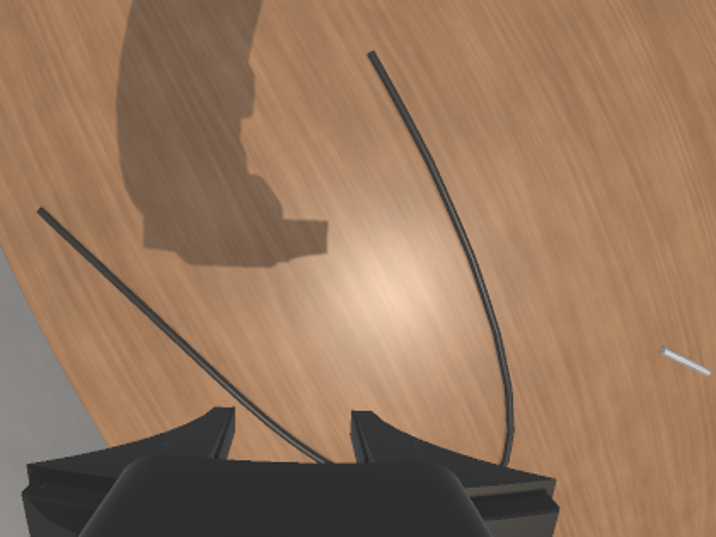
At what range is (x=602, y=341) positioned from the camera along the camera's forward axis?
0.313 m

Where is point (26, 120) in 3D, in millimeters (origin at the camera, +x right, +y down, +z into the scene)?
(-207, -95, 263)

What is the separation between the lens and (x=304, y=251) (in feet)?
0.949

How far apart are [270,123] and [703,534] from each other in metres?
0.497

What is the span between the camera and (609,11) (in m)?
0.288

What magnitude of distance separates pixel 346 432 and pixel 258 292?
0.103m

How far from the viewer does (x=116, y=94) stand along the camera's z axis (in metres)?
0.268

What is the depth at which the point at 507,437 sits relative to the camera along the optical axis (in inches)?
12.26

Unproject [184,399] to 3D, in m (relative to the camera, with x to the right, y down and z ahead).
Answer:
(-0.105, 0.082, 0.294)

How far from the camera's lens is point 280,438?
302 millimetres

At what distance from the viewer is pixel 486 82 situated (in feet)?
0.941

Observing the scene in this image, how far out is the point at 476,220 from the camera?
29.6 cm

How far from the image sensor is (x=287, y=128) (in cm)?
28.0

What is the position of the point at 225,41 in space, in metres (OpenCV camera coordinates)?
(-0.075, -0.133, 0.270)
